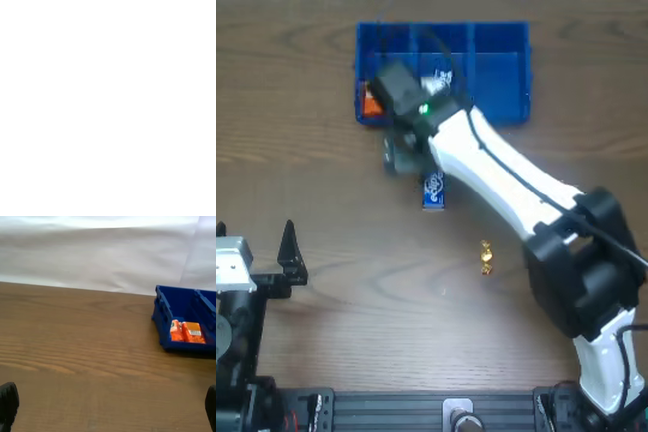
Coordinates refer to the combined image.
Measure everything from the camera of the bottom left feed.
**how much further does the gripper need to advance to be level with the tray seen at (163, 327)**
280 mm forward.

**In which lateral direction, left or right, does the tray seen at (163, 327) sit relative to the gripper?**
right

